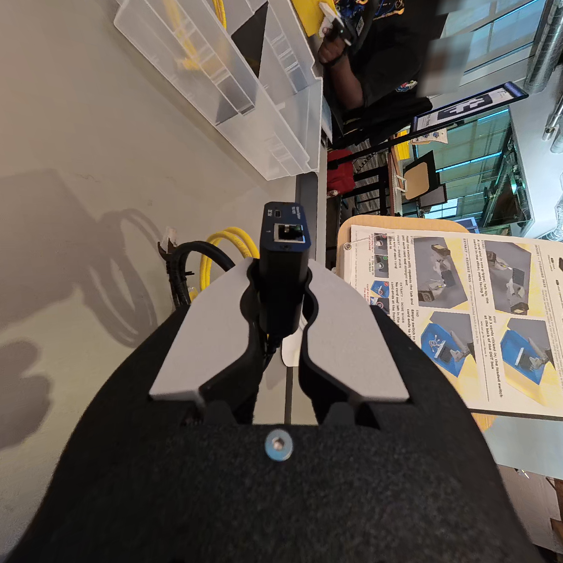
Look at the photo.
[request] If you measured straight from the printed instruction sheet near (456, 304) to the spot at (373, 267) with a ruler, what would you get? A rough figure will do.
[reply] 6 inches.
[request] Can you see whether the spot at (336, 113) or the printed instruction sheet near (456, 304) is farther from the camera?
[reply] The spot at (336, 113).
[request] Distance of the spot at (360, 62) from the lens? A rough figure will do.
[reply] 37 inches.
